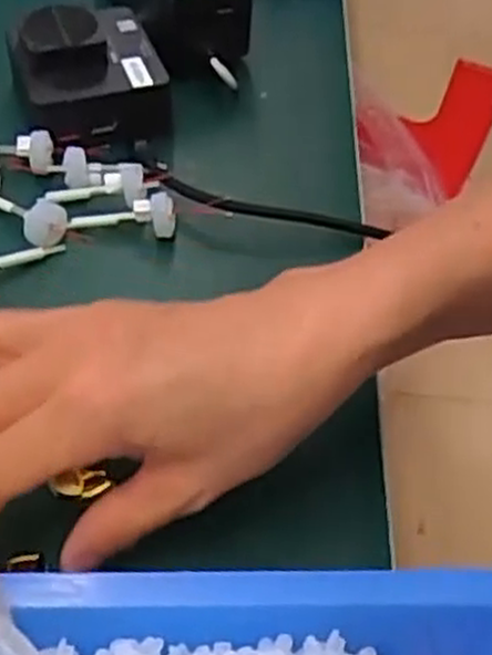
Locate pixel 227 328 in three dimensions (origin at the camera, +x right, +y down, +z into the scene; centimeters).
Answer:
(-0.6, 0.0, 28.6)

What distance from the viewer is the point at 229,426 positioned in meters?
0.27

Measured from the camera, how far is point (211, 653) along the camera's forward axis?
272mm

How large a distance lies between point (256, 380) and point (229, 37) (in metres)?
0.29

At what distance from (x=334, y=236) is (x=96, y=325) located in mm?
167

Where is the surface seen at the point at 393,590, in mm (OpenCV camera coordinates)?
(47, 84, 278)

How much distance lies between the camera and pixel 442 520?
1186 mm

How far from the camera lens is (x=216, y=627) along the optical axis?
0.904ft

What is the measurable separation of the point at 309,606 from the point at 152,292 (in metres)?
0.19

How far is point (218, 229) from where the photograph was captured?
414 millimetres

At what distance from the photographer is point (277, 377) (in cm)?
27.5

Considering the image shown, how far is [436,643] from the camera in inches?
11.24

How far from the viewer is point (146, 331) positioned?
0.916 feet

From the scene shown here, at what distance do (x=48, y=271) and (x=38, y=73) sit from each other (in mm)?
106

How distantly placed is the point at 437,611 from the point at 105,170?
0.854 feet

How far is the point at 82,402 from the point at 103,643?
78 mm

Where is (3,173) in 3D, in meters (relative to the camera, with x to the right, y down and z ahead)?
(-0.117, -0.075, 0.423)

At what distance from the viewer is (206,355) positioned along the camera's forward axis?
0.27 metres
